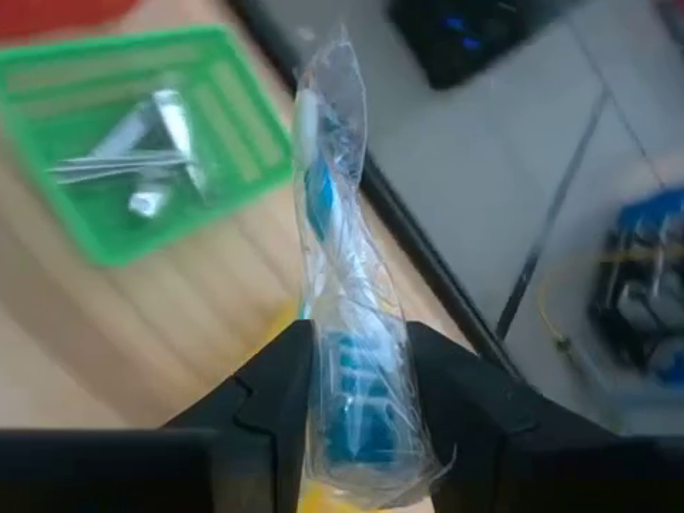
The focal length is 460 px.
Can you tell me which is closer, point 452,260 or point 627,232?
point 452,260

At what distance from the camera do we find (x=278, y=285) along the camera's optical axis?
0.337 metres

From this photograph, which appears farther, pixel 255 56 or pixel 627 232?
pixel 627 232

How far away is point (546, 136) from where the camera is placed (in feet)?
10.067

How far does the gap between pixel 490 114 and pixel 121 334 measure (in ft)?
8.902

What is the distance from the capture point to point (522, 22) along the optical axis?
82.44 inches

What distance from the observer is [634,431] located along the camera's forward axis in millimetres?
2588

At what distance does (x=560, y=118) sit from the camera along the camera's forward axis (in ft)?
10.891

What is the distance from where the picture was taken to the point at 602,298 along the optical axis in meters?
2.797

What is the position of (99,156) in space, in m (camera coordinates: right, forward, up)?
(-0.146, 0.271, 0.060)

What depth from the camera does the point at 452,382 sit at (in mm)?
76

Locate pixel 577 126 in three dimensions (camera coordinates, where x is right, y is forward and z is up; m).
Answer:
(1.747, 3.498, 0.968)

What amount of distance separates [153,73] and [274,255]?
14.5 centimetres

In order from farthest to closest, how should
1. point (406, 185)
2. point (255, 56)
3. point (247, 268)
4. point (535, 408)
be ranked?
point (406, 185) → point (255, 56) → point (247, 268) → point (535, 408)

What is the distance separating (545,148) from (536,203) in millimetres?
511

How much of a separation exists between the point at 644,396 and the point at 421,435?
290.3cm

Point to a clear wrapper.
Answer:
(334,214)

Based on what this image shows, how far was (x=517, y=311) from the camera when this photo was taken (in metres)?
2.230
